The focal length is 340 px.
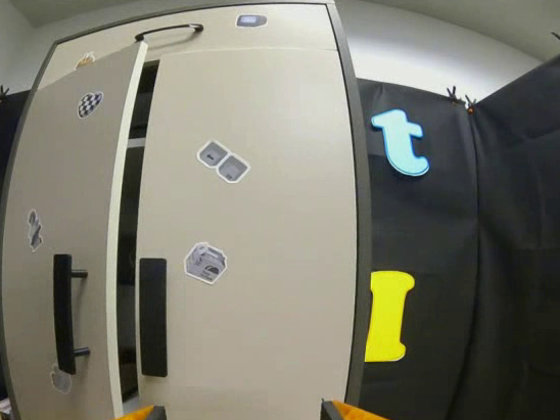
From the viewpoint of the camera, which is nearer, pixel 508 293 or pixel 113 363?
pixel 113 363

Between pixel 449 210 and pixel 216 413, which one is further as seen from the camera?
pixel 449 210

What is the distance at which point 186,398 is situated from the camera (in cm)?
30.2

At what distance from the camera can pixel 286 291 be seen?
340 mm

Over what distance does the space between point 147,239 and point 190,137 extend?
0.474ft

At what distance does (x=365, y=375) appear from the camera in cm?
89.8

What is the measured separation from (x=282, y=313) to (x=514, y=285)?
92.8cm

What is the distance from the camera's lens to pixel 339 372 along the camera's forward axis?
0.325 m

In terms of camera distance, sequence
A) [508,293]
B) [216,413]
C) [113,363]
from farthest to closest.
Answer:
[508,293], [216,413], [113,363]

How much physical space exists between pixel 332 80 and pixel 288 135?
0.122m

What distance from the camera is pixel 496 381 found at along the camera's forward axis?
0.780 m

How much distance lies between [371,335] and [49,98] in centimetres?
105.7

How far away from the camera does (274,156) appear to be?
14.60 inches

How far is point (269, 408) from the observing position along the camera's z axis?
0.309m

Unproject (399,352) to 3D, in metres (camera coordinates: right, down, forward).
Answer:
(0.407, 0.502, 0.917)

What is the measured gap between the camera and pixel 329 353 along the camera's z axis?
12.97 inches

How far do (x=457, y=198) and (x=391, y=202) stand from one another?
0.262m

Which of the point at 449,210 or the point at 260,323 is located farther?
the point at 449,210

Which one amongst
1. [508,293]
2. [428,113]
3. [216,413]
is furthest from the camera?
[428,113]

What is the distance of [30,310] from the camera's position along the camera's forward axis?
0.923 ft

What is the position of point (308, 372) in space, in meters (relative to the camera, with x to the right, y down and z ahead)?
(0.037, 0.204, 0.322)

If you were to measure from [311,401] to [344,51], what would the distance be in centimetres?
53.6

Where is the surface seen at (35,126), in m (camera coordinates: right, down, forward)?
(-0.342, -0.159, 0.360)
